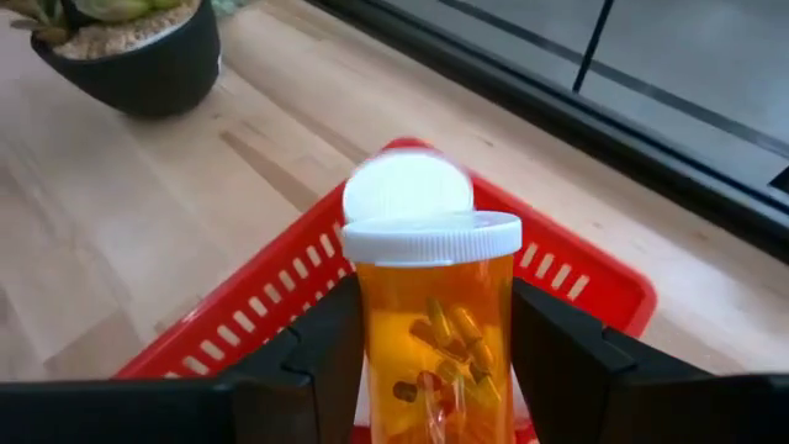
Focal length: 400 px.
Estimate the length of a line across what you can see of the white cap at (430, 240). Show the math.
True span: about 4.0 cm
Opposite edges: (344, 247), (520, 234)
Span in the image = sqrt((520 - 344)^2 + (247 - 234)^2) = 176 px
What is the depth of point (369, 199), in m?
0.138
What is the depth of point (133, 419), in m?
0.035
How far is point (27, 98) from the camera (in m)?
0.287
